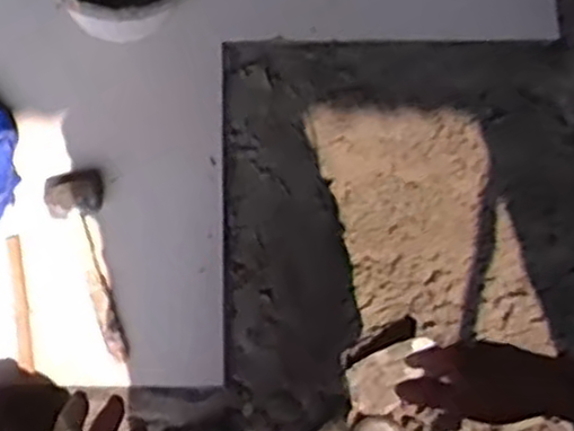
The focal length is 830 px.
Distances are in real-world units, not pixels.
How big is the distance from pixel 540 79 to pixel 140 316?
2.625 feet

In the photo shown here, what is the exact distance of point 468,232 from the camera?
1398 millimetres

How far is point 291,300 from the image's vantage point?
4.535 feet

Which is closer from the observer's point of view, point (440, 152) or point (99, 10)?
point (99, 10)

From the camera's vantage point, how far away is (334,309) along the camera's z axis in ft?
4.56

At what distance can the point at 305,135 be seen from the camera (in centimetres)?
144.0

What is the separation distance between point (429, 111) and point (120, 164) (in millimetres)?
548

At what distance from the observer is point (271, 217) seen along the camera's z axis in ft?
4.62

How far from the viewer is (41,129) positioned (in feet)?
4.49

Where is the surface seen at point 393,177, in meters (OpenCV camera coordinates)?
(0.178, -0.067, 1.442)

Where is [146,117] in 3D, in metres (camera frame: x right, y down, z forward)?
(-0.241, -0.167, 1.384)

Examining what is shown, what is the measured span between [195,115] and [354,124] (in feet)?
0.91

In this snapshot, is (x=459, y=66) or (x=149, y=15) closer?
(x=149, y=15)

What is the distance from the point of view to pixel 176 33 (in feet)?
4.47

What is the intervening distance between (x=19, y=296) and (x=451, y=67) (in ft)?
2.75

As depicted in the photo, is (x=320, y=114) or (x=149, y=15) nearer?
(x=149, y=15)

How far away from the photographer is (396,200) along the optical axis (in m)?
1.43

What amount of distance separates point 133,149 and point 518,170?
641 mm

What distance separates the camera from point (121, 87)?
1395mm

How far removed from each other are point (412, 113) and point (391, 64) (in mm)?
98

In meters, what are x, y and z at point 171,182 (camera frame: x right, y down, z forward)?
(-0.197, -0.057, 1.387)
